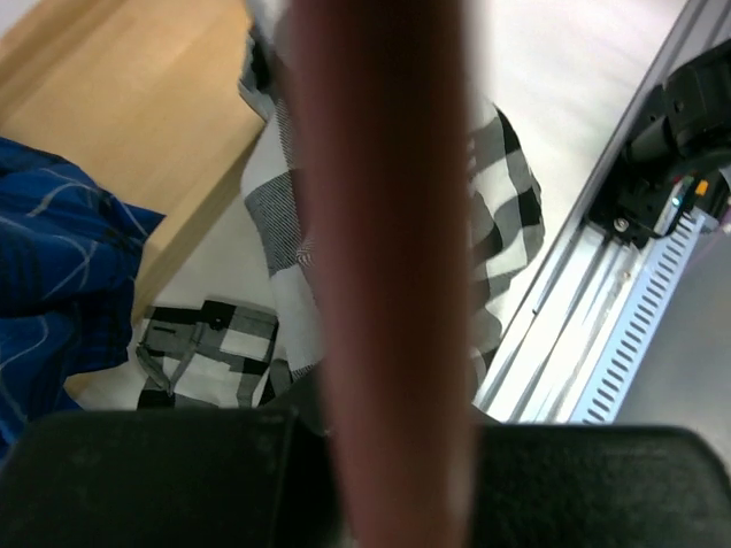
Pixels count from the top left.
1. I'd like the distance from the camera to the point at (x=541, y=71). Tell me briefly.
It's 0.504 meters away.
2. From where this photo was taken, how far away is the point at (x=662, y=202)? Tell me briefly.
The point at (x=662, y=202) sits about 0.464 meters away.
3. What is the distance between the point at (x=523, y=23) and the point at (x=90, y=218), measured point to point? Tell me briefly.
Roughly 0.501 meters in a straight line.
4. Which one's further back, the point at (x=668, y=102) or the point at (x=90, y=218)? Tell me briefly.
The point at (x=668, y=102) is the more distant one.
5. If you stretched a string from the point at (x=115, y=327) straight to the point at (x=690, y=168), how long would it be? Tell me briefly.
About 0.507 meters.
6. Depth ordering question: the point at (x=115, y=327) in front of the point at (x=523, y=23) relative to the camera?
Yes
